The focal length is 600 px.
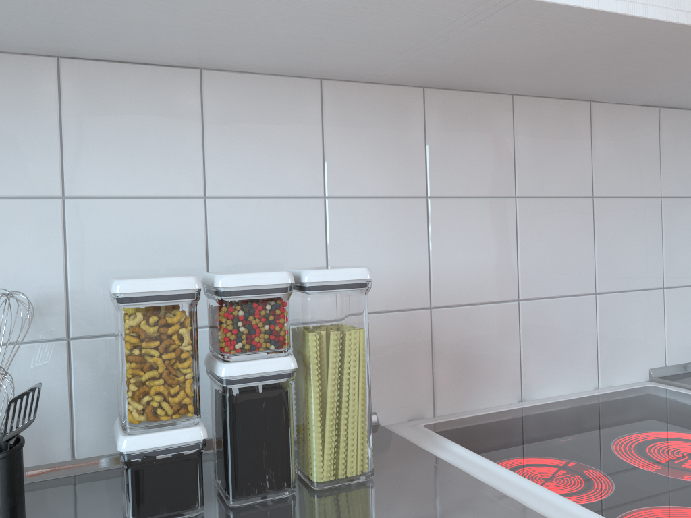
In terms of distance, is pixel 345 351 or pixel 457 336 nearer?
pixel 345 351

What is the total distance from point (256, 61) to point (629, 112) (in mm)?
785

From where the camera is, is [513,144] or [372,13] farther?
[513,144]

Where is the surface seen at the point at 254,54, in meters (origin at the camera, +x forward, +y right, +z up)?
(0.81, -0.10, 0.27)

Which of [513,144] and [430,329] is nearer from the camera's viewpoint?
[430,329]

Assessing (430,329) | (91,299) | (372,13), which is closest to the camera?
(372,13)

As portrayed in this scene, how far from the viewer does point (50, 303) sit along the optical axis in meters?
0.78

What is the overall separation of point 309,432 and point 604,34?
0.63 metres

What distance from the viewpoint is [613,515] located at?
0.62 m

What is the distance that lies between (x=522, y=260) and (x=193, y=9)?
0.72 m

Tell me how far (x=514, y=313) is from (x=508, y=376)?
0.11 m

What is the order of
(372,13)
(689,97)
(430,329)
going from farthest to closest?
(689,97), (430,329), (372,13)

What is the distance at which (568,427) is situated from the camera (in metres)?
0.91

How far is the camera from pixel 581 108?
44.9 inches

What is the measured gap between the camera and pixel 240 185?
2.88ft

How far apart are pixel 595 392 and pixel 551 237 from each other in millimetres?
296

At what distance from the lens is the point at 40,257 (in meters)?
0.78

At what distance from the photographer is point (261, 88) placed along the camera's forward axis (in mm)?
892

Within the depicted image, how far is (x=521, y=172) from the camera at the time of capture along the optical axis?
1.08 meters

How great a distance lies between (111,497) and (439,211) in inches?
25.6

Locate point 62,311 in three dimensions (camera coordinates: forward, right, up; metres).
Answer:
(0.79, -0.35, -0.08)

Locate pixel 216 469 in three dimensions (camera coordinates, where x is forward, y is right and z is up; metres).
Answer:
(0.71, -0.13, -0.26)

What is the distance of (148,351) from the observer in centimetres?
63
